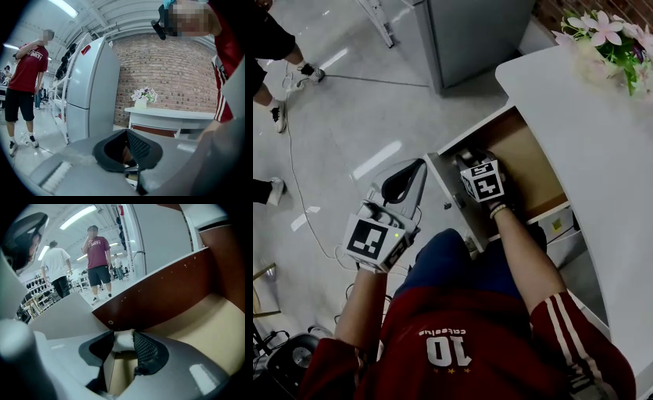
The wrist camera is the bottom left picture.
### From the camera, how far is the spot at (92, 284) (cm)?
Approximately 116.0 cm.

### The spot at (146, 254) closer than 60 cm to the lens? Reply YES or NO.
YES.

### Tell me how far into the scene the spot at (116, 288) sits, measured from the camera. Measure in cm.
Approximately 205.5 cm.

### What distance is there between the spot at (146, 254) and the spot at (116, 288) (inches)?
Approximately 70.4 in.

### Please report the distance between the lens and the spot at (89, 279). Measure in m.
Approximately 1.118 m.

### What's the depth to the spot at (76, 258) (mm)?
Approximately 3477 mm.

